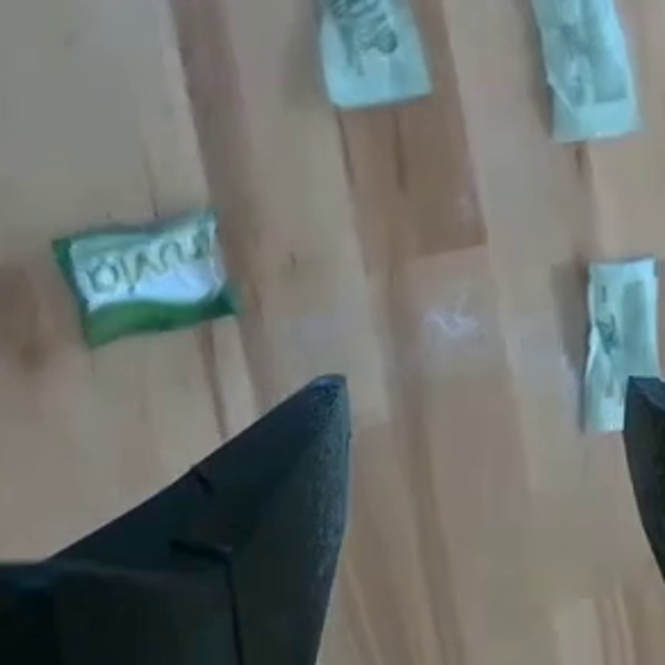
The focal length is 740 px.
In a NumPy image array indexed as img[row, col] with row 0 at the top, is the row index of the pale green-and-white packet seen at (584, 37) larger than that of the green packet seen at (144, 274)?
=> no
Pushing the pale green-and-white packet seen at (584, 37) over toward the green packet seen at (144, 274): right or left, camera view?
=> left
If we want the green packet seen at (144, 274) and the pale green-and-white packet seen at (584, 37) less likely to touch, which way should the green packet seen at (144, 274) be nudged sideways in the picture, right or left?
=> left
